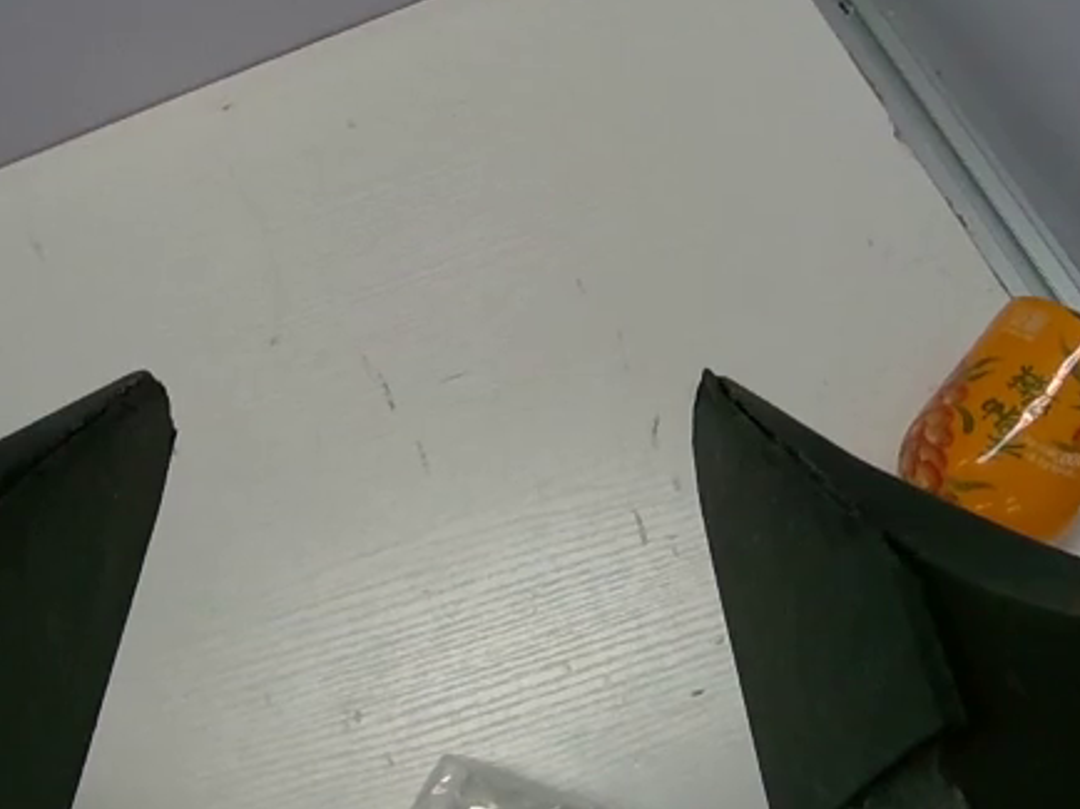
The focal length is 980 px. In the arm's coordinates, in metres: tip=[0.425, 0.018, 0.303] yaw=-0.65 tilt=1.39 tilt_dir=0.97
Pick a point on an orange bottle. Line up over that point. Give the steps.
Orange bottle: at (1031, 419)
Where the gripper would land: (616, 660)
Error right in the image ≈ 0.156 m
Error up in the image ≈ 0.067 m
Image right, in the arm's axes = (cos(yaw), sin(yaw)) = (cos(-0.65), sin(-0.65)) = (0.796, -0.605)
Image up, in the arm's axes = (-sin(yaw), cos(yaw)) = (0.605, 0.796)
Move = error right × image right + error up × image up = 0.156 × (0.796, -0.605) + 0.067 × (0.605, 0.796) = (0.165, -0.041) m
New position = tip + move = (0.425, 0.018) + (0.165, -0.041) = (0.590, -0.023) m
Distance to move = √(0.165² + (-0.041)²) = 0.170 m
Lined up already (within 0.02 m)? 0.170 ≥ 0.02, so no
